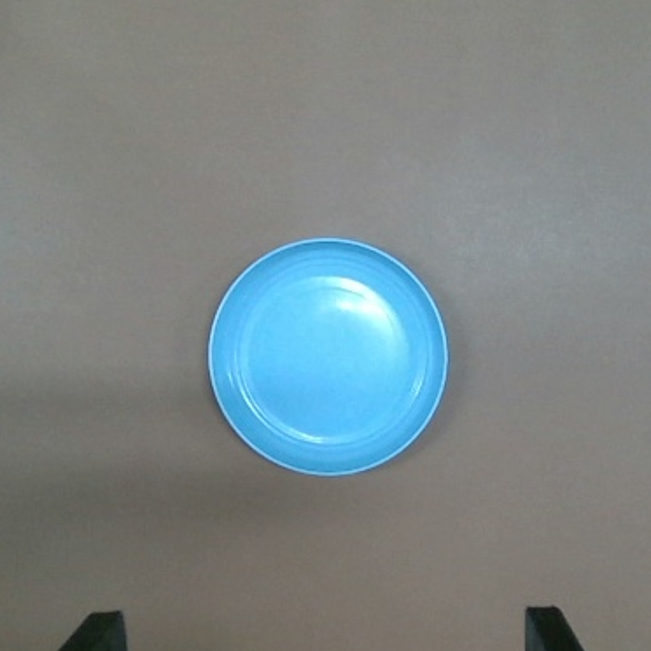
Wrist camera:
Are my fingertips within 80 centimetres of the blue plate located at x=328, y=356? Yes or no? yes
